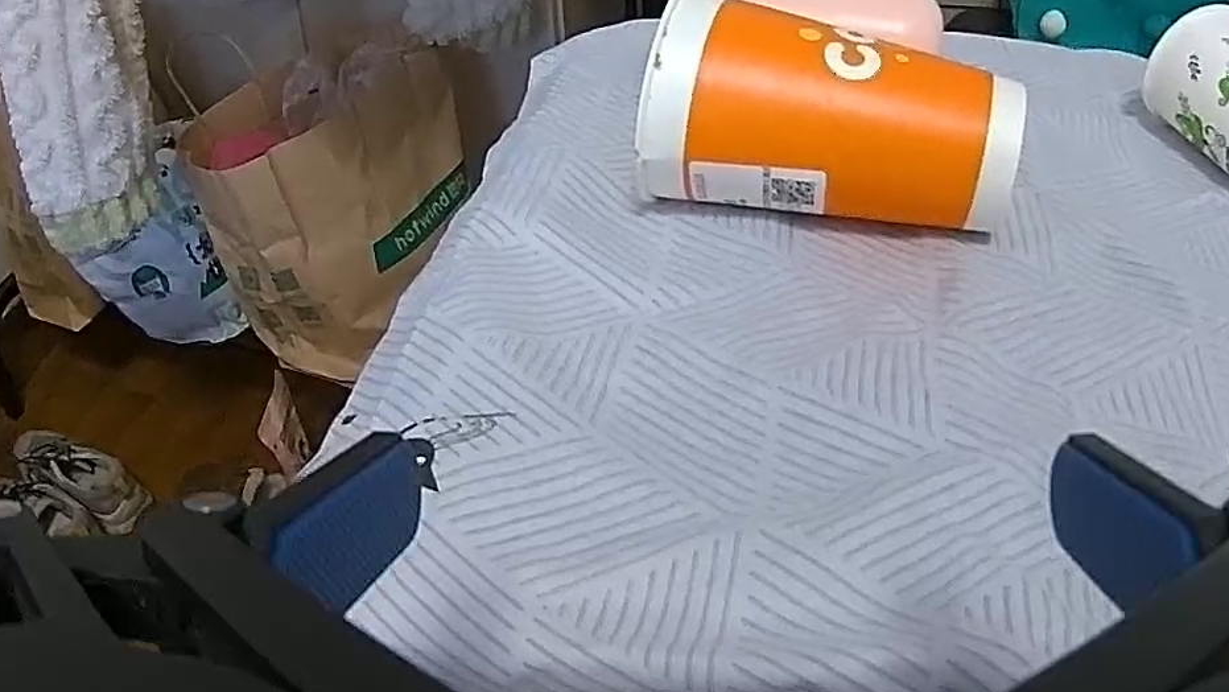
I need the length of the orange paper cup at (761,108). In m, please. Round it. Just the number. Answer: 0.14
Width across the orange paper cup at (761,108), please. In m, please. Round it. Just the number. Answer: 0.07
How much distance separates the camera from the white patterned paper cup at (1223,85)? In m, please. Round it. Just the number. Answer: 0.40
